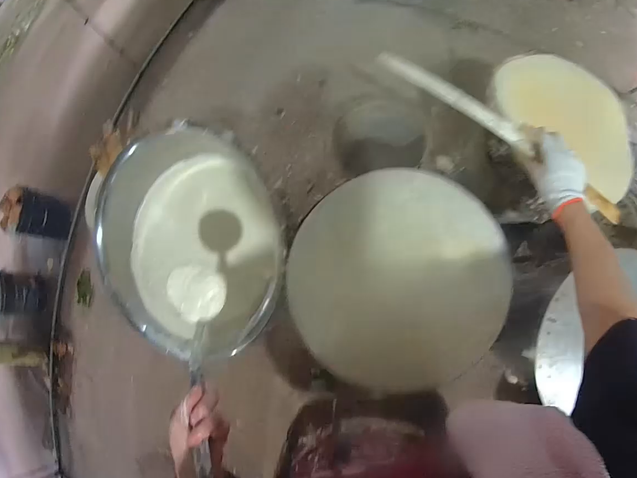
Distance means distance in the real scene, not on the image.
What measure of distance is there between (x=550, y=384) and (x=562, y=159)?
1.340ft

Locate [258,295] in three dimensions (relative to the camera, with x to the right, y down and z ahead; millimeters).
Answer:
(-145, 132, 797)

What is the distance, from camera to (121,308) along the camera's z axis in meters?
0.787

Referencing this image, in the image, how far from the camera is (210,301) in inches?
18.58

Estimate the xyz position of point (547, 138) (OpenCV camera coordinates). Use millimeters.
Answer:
(356, -165, 435)

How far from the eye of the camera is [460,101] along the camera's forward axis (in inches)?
20.62

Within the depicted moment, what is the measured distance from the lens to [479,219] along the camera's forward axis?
0.537 meters

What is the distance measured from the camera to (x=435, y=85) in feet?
1.753

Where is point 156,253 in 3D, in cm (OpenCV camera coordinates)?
(-42.0, 3.5, 80.5)

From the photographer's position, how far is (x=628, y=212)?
750 millimetres

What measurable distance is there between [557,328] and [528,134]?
359 mm

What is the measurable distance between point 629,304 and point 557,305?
0.814 ft

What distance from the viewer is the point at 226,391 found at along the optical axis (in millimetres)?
1310

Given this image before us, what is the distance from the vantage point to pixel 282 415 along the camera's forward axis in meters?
1.314

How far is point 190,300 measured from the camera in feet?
1.536
